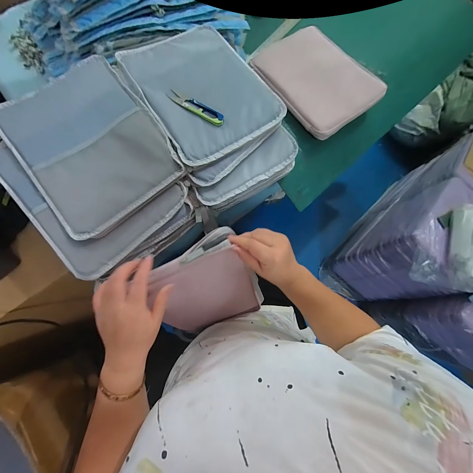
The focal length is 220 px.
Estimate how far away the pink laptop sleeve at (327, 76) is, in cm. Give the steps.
Edge pixels: (282, 38), (355, 119)
Actual size ≈ 26.2 cm
Apparent size = √((355 - 282)² + (119 - 38)²) = 109 px
Depth = focal length × actual size / apparent size = 220 × 26.2 / 109 = 52.9 cm
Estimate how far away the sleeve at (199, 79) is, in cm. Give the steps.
Edge pixels: (165, 39), (240, 146)
Actual size ≈ 25.1 cm
Apparent size = √((240 - 165)² + (146 - 39)²) = 131 px
Depth = focal length × actual size / apparent size = 220 × 25.1 / 131 = 42.2 cm
